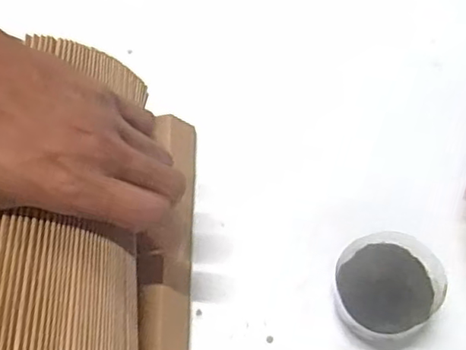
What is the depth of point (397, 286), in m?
0.348
